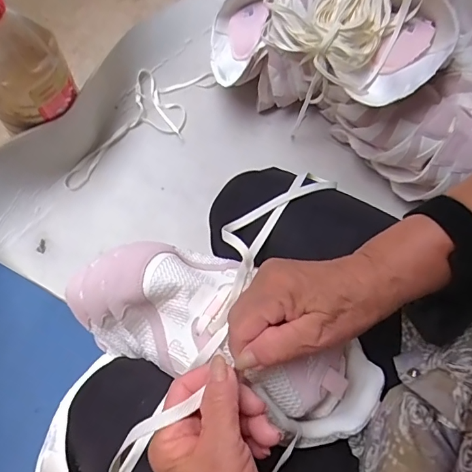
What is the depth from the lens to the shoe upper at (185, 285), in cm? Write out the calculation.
Opposite edges: (85, 267), (374, 412)
Physical span across the line of sight ≈ 26.3 cm
Span in pixels = sqrt((374 - 85)^2 + (412 - 267)^2) = 323 px
Focal length ≈ 430 px
Depth = focal length * physical span / span in pixels = 430 * 26.3 / 323 = 35.0 cm
